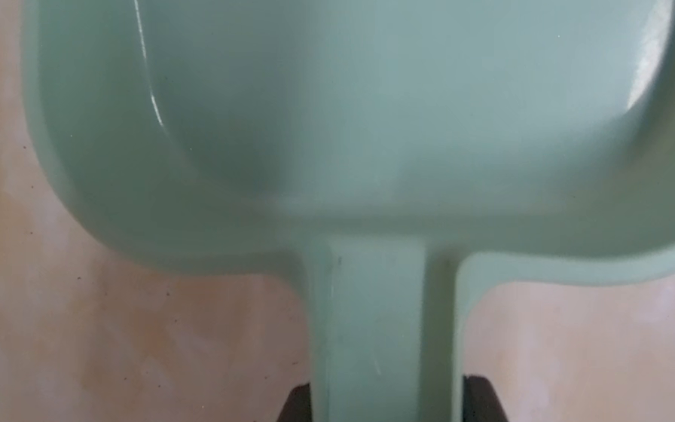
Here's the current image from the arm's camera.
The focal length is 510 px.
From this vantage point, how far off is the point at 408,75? About 4.2 in
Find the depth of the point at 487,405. About 3.1 in
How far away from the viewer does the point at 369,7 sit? About 4.1 in
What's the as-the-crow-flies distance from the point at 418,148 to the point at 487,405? About 2.0 in
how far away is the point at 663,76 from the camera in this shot About 3.7 in
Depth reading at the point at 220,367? About 6.0 in
